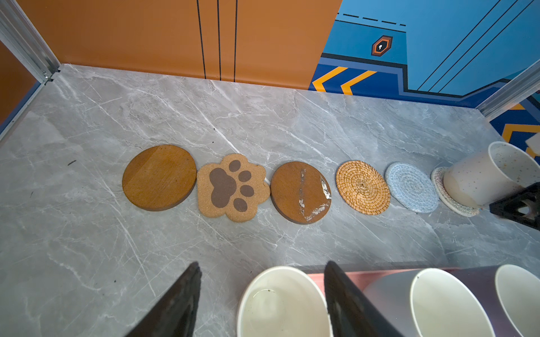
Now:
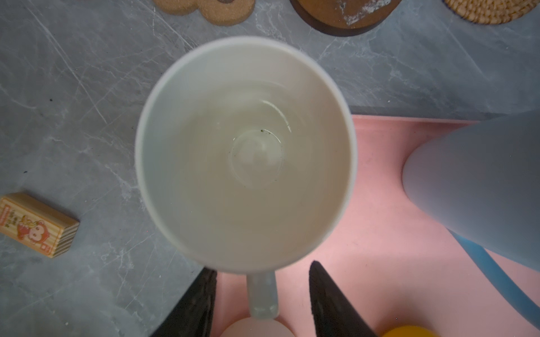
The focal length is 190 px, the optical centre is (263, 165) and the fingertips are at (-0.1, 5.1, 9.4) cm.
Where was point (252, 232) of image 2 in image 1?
out of view
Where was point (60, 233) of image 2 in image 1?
out of view
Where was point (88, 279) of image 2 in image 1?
out of view
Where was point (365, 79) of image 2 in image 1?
[322, 247]
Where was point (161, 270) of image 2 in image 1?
out of view
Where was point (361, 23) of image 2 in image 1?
[313, 219]
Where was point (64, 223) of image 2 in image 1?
out of view
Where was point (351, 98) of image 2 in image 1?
[318, 260]
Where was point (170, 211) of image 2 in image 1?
out of view
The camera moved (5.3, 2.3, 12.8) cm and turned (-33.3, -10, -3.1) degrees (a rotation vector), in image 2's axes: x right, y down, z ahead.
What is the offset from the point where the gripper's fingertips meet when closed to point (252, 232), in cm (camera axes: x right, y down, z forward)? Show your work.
Match in image 1: out of view, so can't triangulate
Depth ≈ 9.2 cm
Right of the camera ≈ -0.5 cm
Down from the camera ≈ 3.0 cm
Offset = (right, down, depth) - fingertips = (-0.5, 3.0, 9.2) - (-0.1, 5.1, 9.4) = (-0.4, -2.1, -0.2) cm
Would closing now pinch that exact spot? no
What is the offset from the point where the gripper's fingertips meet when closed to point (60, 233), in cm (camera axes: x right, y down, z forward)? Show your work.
Match in image 1: out of view, so can't triangulate
Depth ≈ 16.4 cm
Right of the camera ≈ -17.6 cm
Down from the camera ≈ 5.6 cm
Offset = (right, down, depth) - fingertips = (-17.6, 5.6, 16.4) - (-0.1, 5.1, 9.4) = (-17.5, 0.5, 7.0) cm
Would closing now pinch that exact spot? no
